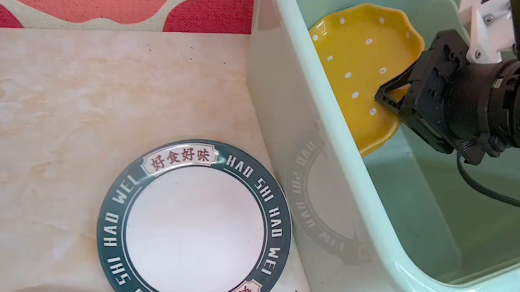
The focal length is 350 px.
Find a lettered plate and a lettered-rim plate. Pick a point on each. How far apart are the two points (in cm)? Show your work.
Lettered plate: pixel (195, 217), depth ≈ 35.9 cm
Lettered-rim plate: pixel (213, 154), depth ≈ 38.7 cm
Gap across the image ≈ 6.3 cm
Depth gap = 38.7 - 35.9 = 2.8 cm
Total distance = √(gap across the image² + depth gap²) = √(6.3² + 2.8²) = 6.9 cm
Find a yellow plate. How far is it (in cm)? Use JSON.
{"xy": [369, 44], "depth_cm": 40.7}
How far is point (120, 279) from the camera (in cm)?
30.2
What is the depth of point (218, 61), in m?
0.465
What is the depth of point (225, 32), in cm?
51.2
